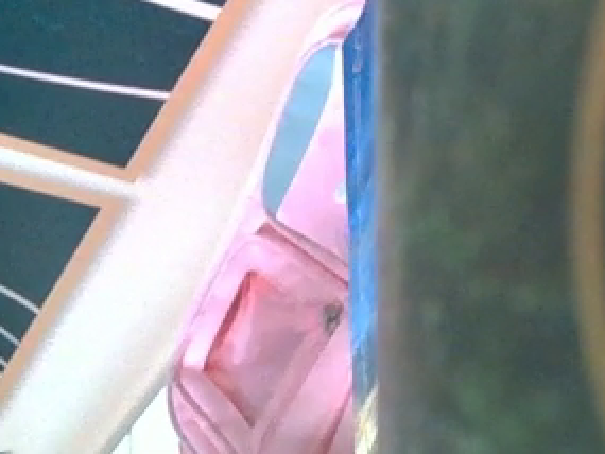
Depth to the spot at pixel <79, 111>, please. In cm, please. That's 57.6 centimetres.
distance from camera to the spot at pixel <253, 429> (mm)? The camera is 447 millimetres from the spot at pixel <253, 429>.
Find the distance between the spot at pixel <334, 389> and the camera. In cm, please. About 40.0 centimetres.
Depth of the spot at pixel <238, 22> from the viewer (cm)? It's 53.6 centimetres away.
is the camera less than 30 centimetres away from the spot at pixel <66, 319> nope
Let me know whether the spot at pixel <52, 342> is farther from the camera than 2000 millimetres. nope
